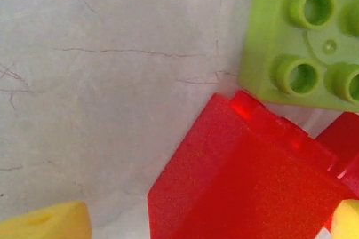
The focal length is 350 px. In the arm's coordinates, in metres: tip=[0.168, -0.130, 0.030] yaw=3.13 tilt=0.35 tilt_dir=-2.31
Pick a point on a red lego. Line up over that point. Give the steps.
Red lego: pixel (240, 215)
Spot straight below the gripper: (211, 219)
Gap right in the picture ≈ 0.004 m
Gap up in the picture ≈ 0.007 m
Picture right, in the arm's axes = (cos(yaw), sin(yaw)) = (cos(3.13), sin(3.13)) = (-1.000, 0.012)
Picture up, in the arm's axes = (-sin(yaw), cos(yaw)) = (-0.012, -1.000)
Move = gap right × picture right + gap up × picture up = 0.004 × (-1.000, 0.012) + 0.007 × (-0.012, -1.000) = (-0.004, -0.007) m
Target = tip + move = (0.168, -0.130) + (-0.004, -0.007) = (0.164, -0.137) m
Distance to move = √((-0.004)² + (-0.007)²) = 0.008 m
Lined up to begin with (within 0.02 m)? 0.008 < 0.02, so yes
